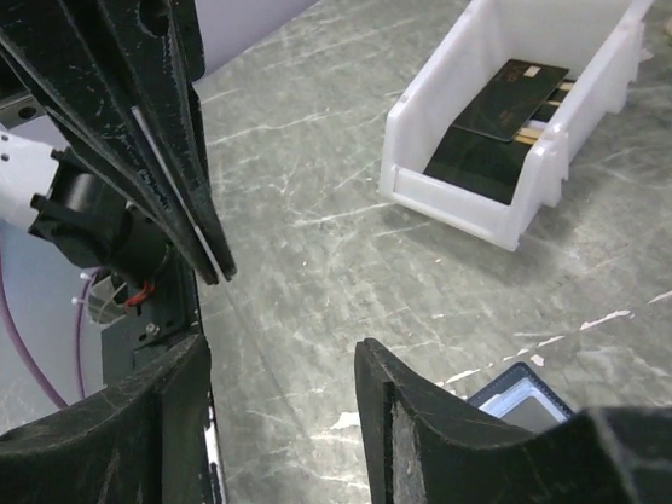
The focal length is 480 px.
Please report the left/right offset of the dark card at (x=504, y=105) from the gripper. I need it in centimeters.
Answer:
It comes to 16.9 cm right.
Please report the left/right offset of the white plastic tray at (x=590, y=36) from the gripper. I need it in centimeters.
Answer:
It comes to 21.5 cm right.
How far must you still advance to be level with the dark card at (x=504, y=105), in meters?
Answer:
Around 0.277 m forward.
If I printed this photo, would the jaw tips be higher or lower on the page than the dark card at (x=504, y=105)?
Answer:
In the photo, the jaw tips appear lower than the dark card at (x=504, y=105).
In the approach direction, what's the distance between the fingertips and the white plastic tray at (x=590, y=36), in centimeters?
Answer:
Estimated 27.9 cm.
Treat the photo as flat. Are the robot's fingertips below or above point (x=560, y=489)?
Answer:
The robot's fingertips appear above point (x=560, y=489) in the photo.
